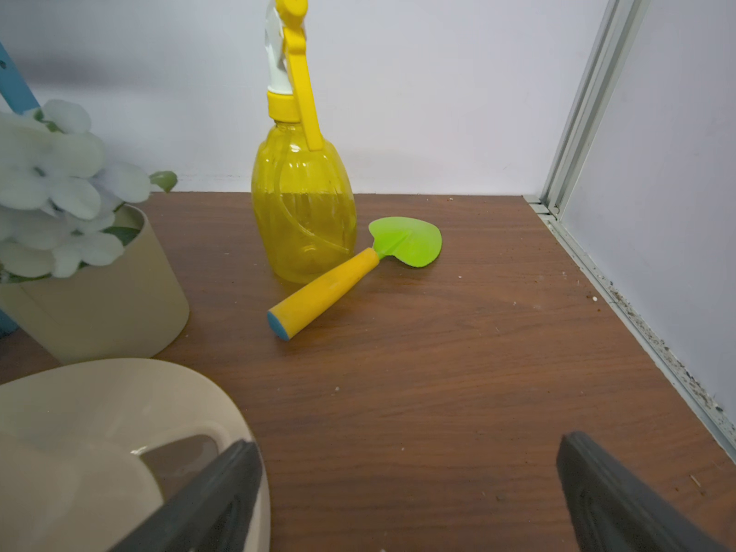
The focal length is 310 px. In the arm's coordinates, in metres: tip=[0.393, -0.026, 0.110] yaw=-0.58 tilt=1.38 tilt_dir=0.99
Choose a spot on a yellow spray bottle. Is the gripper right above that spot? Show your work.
Yellow spray bottle: pixel (303, 210)
Spot straight below the gripper: (401, 550)
Gap right in the image ≈ -0.073 m
Gap up in the image ≈ 0.172 m
Image right, in the arm's axes = (cos(yaw), sin(yaw)) = (cos(-0.58), sin(-0.58)) = (0.836, -0.548)
Image up, in the arm's axes = (-sin(yaw), cos(yaw)) = (0.548, 0.836)
Move = gap right · image right + gap up · image up = -0.073 · (0.836, -0.548) + 0.172 · (0.548, 0.836) = (0.033, 0.184) m
New position = tip + move = (0.393, -0.026) + (0.033, 0.184) = (0.426, 0.158) m
Length of the move = √(0.033² + 0.184²) = 0.187 m
Lined up (within 0.02 m)? 0.187 ≥ 0.02, so no
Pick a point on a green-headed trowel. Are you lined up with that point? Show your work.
Green-headed trowel: pixel (325, 291)
Spot straight below the gripper: (401, 550)
Gap right in the image ≈ -0.058 m
Gap up in the image ≈ 0.145 m
Image right, in the arm's axes = (cos(yaw), sin(yaw)) = (cos(-0.58), sin(-0.58)) = (0.836, -0.548)
Image up, in the arm's axes = (-sin(yaw), cos(yaw)) = (0.548, 0.836)
Move = gap right · image right + gap up · image up = -0.058 · (0.836, -0.548) + 0.145 · (0.548, 0.836) = (0.031, 0.153) m
New position = tip + move = (0.393, -0.026) + (0.031, 0.153) = (0.424, 0.127) m
Length of the move = √(0.031² + 0.153²) = 0.156 m
Lined up (within 0.02 m)? 0.156 ≥ 0.02, so no
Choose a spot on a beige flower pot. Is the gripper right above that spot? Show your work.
Beige flower pot: pixel (86, 306)
Spot straight below the gripper: (401, 550)
Gap right in the image ≈ -0.183 m
Gap up in the image ≈ 0.087 m
Image right, in the arm's axes = (cos(yaw), sin(yaw)) = (cos(-0.58), sin(-0.58)) = (0.836, -0.548)
Image up, in the arm's axes = (-sin(yaw), cos(yaw)) = (0.548, 0.836)
Move = gap right · image right + gap up · image up = -0.183 · (0.836, -0.548) + 0.087 · (0.548, 0.836) = (-0.105, 0.173) m
New position = tip + move = (0.393, -0.026) + (-0.105, 0.173) = (0.288, 0.147) m
Length of the move = √((-0.105)² + 0.173²) = 0.202 m
Lined up (within 0.02 m)? 0.202 ≥ 0.02, so no
